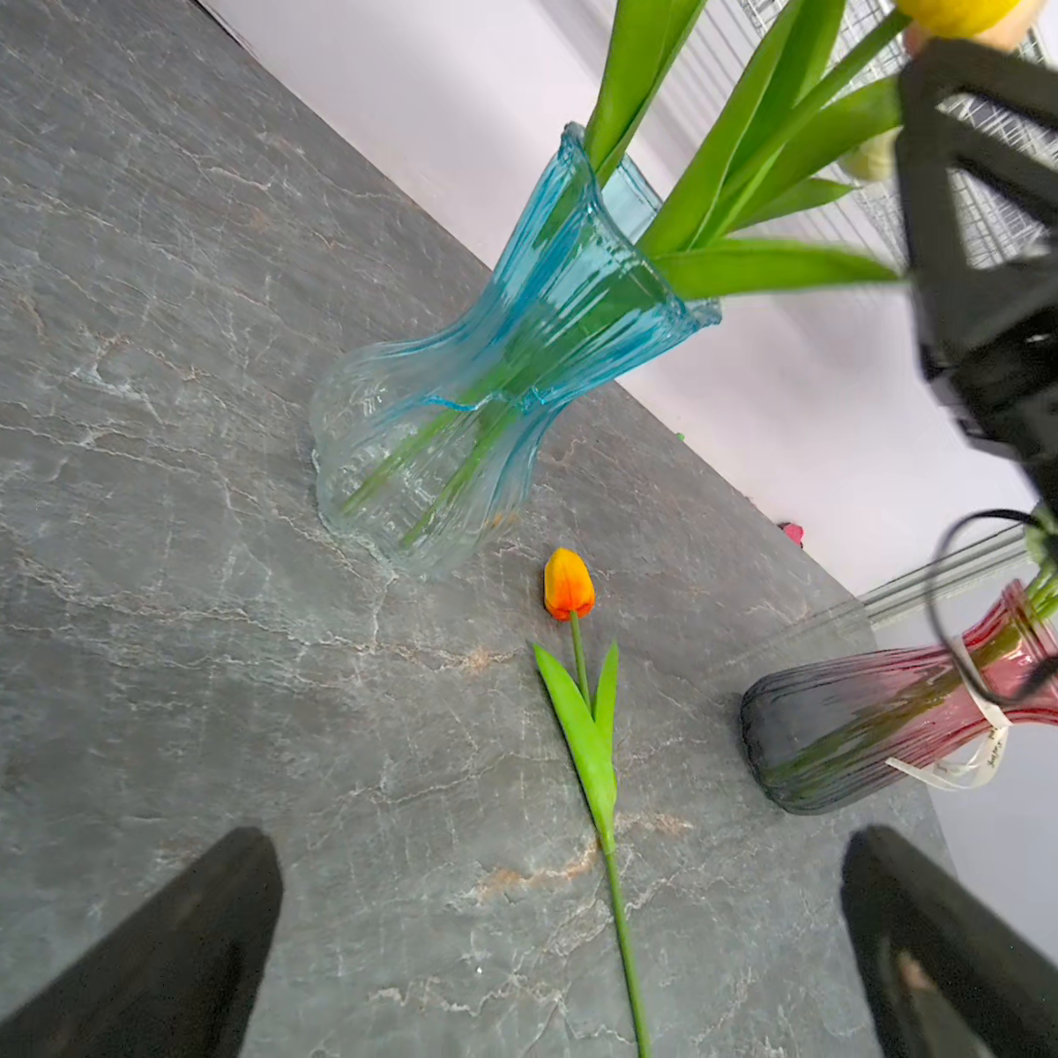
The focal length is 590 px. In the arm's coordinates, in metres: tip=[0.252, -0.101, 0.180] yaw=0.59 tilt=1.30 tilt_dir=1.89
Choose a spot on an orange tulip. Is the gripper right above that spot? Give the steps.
Orange tulip: at (568, 584)
Spot straight below the gripper: (180, 968)
Offset right in the picture ≈ 0.148 m
Offset up in the picture ≈ 0.194 m
Picture right, in the arm's axes = (cos(yaw), sin(yaw)) = (cos(0.59), sin(0.59)) = (0.831, 0.556)
Picture up, in the arm's axes = (-sin(yaw), cos(yaw)) = (-0.556, 0.831)
Move = offset right * picture right + offset up * picture up = 0.148 * (0.831, 0.556) + 0.194 * (-0.556, 0.831) = (0.015, 0.244) m
New position = tip + move = (0.252, -0.101) + (0.015, 0.244) = (0.267, 0.143) m
Distance to move = sqrt(0.015^2 + 0.244^2) = 0.244 m
Lined up (within 0.02 m)? 0.244 >= 0.02, so no
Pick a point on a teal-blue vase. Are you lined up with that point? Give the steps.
Teal-blue vase: at (520, 367)
Spot straight below the gripper: (180, 968)
Offset right in the picture ≈ 0.020 m
Offset up in the picture ≈ 0.182 m
Picture right, in the arm's axes = (cos(yaw), sin(yaw)) = (cos(0.59), sin(0.59)) = (0.831, 0.556)
Picture up, in the arm's axes = (-sin(yaw), cos(yaw)) = (-0.556, 0.831)
Move = offset right * picture right + offset up * picture up = 0.020 * (0.831, 0.556) + 0.182 * (-0.556, 0.831) = (-0.085, 0.162) m
New position = tip + move = (0.252, -0.101) + (-0.085, 0.162) = (0.167, 0.061) m
Distance to move = sqrt((-0.085)^2 + 0.162^2) = 0.183 m
Lined up (within 0.02 m)? 0.183 >= 0.02, so no
